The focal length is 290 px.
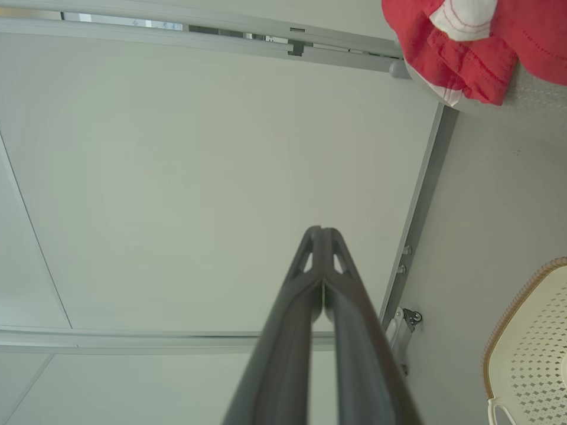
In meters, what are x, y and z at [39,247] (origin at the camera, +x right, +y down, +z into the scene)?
(-0.771, 0.110, 0.971)

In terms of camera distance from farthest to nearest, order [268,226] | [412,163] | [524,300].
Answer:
[268,226] > [412,163] > [524,300]

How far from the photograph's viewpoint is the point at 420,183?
34.16 inches

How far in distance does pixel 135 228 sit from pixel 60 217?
0.217m

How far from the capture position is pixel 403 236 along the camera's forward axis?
96.0 cm

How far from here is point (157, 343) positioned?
1088mm

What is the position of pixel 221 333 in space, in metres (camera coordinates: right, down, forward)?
(-0.235, 0.468, 1.141)

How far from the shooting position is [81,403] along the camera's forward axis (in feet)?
2.926

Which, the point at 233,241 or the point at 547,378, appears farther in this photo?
the point at 233,241

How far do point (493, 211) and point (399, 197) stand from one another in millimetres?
290

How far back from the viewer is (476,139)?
2.301ft

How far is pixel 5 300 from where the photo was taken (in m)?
1.059

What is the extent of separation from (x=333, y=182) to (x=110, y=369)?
950 millimetres

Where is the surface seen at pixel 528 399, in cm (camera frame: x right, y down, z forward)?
(39.0, 30.1, 41.2)

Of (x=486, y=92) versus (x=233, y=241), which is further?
(x=233, y=241)

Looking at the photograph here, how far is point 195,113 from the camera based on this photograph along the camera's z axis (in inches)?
31.07

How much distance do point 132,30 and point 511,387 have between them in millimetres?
1061

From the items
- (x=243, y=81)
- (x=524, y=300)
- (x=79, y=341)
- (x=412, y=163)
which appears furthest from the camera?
(x=79, y=341)

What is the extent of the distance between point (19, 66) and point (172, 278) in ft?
2.320

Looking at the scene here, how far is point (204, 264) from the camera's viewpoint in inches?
39.48

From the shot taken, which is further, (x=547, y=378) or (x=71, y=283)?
(x=71, y=283)

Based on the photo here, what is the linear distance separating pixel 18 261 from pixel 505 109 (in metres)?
1.316

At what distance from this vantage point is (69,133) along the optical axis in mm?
813
